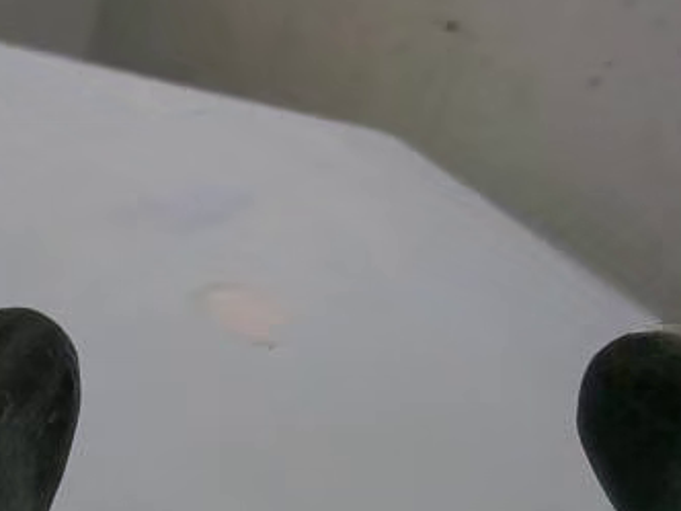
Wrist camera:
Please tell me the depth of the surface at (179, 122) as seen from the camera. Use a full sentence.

In this image, the depth of the surface at (179, 122) is roughly 70cm.

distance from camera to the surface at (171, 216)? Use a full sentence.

The surface at (171, 216) is at a depth of 48cm.

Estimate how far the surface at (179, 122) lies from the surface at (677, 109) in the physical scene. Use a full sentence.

The distance of the surface at (677, 109) from the surface at (179, 122) is about 49cm.

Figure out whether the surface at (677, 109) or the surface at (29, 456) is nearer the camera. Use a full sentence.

In the depth comparison of the surface at (29, 456) and the surface at (677, 109), the closer one is the surface at (29, 456).

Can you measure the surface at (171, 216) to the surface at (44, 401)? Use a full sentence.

The surface at (171, 216) and the surface at (44, 401) are 40cm apart.

